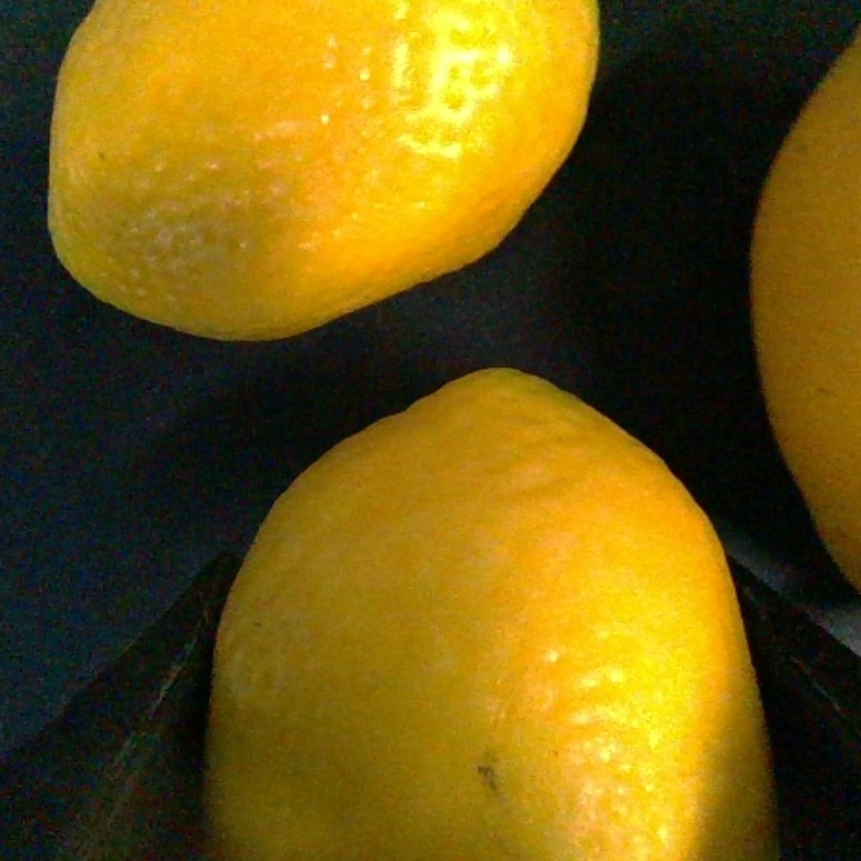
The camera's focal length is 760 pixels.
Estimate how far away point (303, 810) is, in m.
0.066
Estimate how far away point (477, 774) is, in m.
0.061
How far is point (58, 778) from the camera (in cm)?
6.2
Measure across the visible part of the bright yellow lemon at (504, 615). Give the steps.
Physical size ≈ 5.3 cm
Edges: (223, 615), (740, 615)
Size in pixels = 740 − 223 = 517 px
